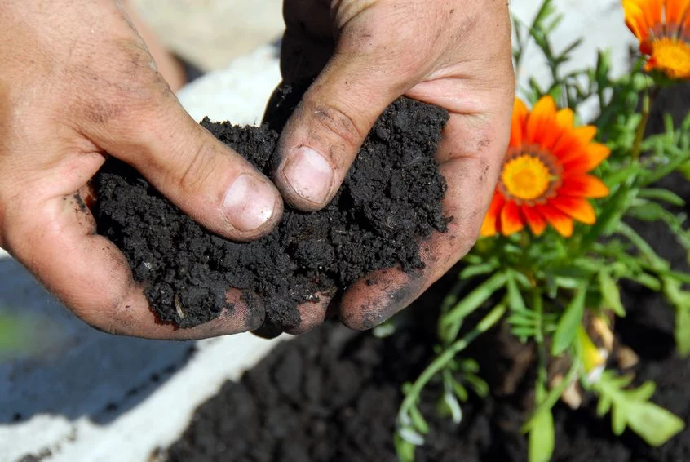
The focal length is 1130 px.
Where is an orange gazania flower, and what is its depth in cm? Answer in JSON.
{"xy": [546, 173], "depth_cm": 54.1}
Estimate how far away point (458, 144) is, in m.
0.499
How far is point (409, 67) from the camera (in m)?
0.461
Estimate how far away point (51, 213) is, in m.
0.453
